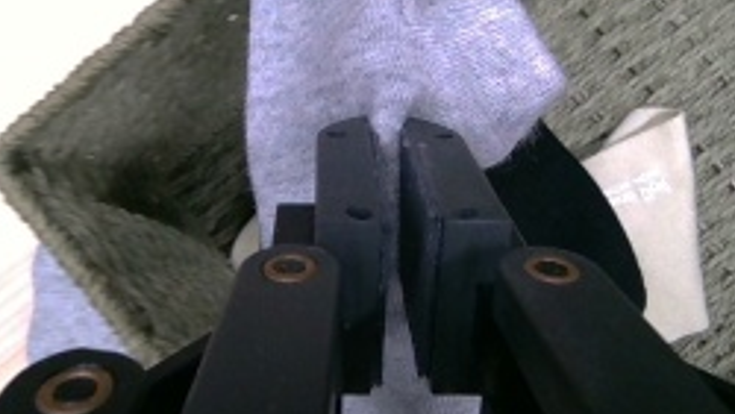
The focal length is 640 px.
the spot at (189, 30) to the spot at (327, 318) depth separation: 10.8 cm
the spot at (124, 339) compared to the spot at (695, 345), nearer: the spot at (124, 339)
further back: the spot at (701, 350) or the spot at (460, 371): the spot at (701, 350)
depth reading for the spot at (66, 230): 16.6 cm
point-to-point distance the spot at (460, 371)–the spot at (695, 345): 21.5 cm
